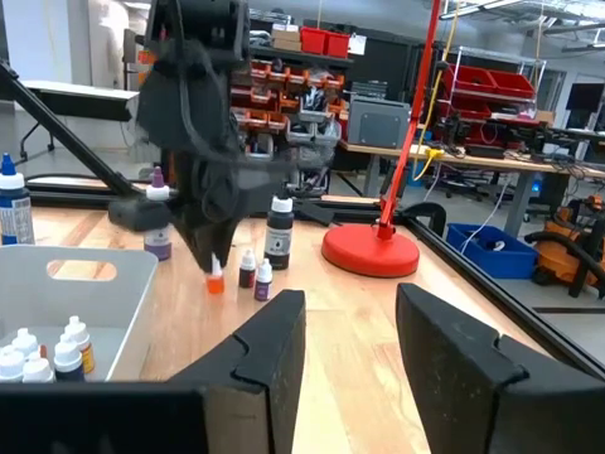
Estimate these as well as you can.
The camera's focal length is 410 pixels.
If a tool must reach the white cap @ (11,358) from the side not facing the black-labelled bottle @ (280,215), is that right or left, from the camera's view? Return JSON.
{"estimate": "left"}
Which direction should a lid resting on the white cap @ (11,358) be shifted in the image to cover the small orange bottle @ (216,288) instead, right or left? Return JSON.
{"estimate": "right"}
